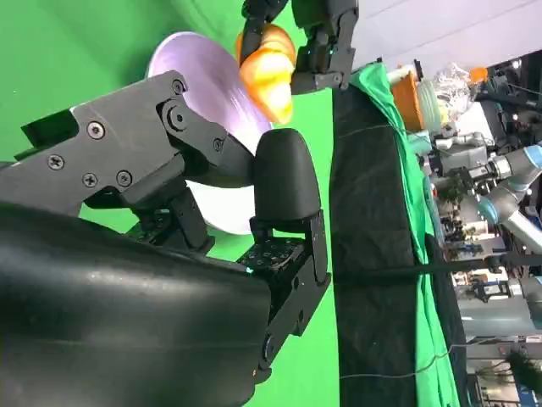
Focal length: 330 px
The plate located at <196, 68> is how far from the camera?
Approx. 0.319 metres
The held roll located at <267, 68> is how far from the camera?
Approx. 0.290 metres
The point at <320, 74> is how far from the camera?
Approx. 0.308 metres
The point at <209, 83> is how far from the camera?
Approx. 0.337 metres
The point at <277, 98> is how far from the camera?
Approx. 0.294 metres
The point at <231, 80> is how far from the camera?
Approx. 0.359 metres
